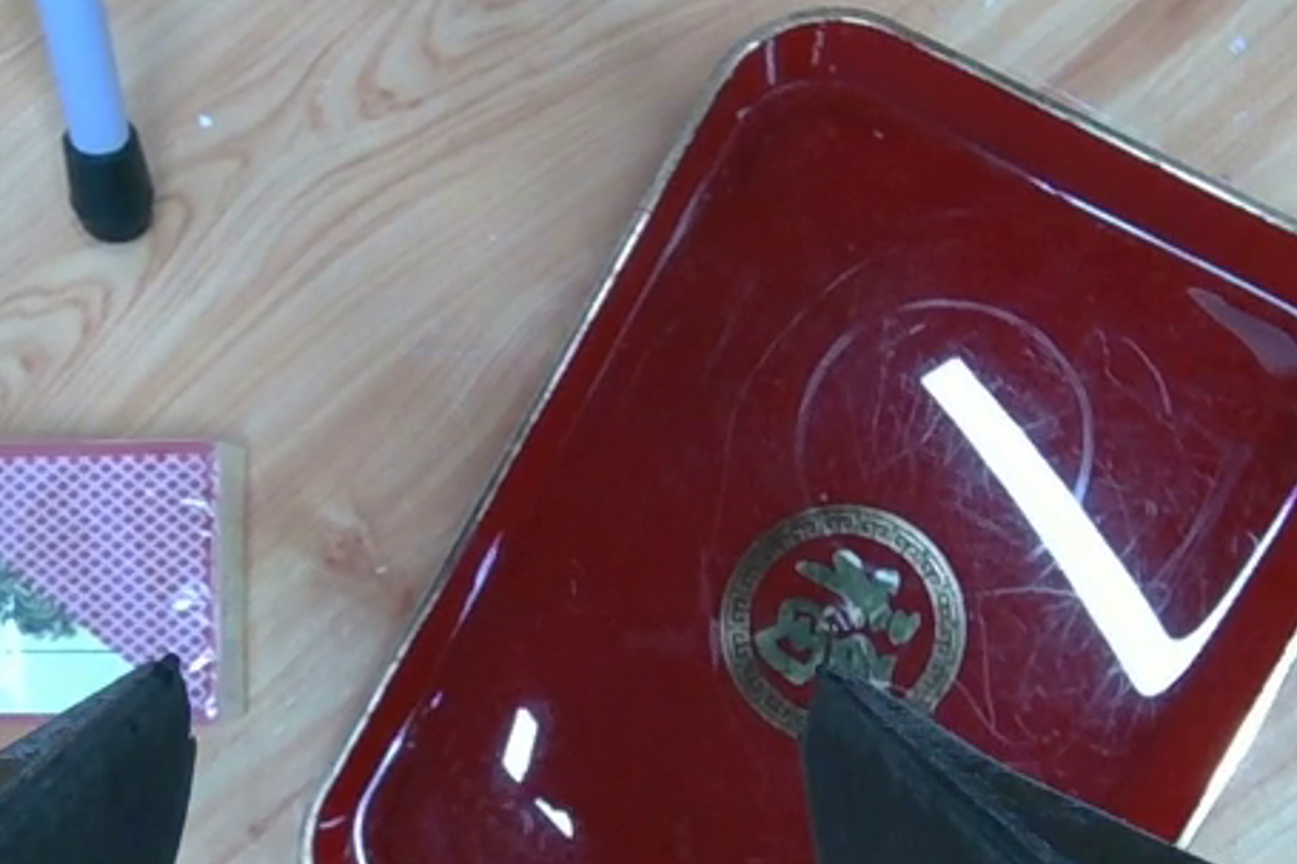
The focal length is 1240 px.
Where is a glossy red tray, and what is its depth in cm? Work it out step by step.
Location: (967, 440)
Edges: (524, 432), (1200, 805)
Size in the image = sqrt((1200 - 524)^2 + (805 - 432)^2) = 772 px
Physical size ≈ 16.9 cm
Distance from the camera = focal length * physical size / size in the image = 1240 * 16.9 / 772 = 27.1 cm
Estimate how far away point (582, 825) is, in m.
0.289
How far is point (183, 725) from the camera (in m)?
0.144
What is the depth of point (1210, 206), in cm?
26.3
